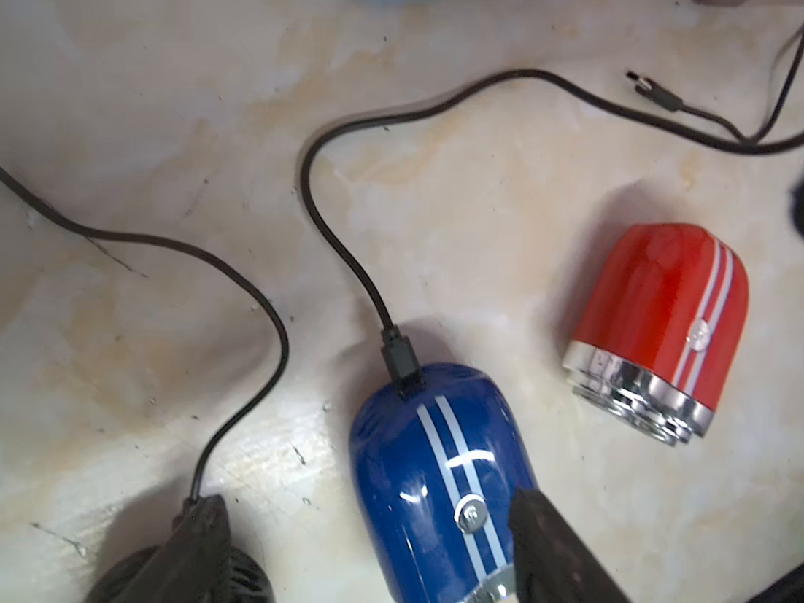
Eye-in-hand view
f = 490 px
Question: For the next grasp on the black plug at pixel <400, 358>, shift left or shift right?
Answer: right

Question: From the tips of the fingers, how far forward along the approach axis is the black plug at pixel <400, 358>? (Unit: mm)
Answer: 59 mm

